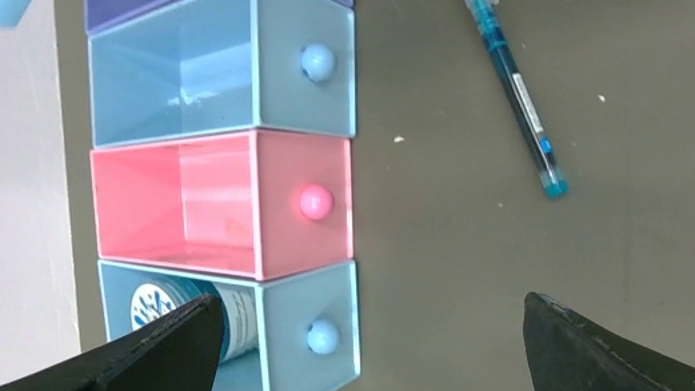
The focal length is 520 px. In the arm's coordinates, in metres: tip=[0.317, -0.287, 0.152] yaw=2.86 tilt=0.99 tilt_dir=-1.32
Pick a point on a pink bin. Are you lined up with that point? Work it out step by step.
Pink bin: pixel (260, 183)
Going straight down, the gripper lands at: (540, 266)
Offset right in the image ≈ -0.108 m
Offset up in the image ≈ 0.041 m
Image right, in the arm's axes = (cos(yaw), sin(yaw)) = (cos(2.86), sin(2.86)) = (-0.961, 0.278)
Image up, in the arm's axes = (-sin(yaw), cos(yaw)) = (-0.278, -0.961)
Move = offset right * image right + offset up * image up = -0.108 * (-0.961, 0.278) + 0.041 * (-0.278, -0.961) = (0.092, -0.069) m
Goal = tip + move = (0.317, -0.287) + (0.092, -0.069) = (0.409, -0.356) m
Distance to move = sqrt(0.092^2 + (-0.069)^2) = 0.115 m
Lined up (within 0.02 m)? 0.115 >= 0.02, so no
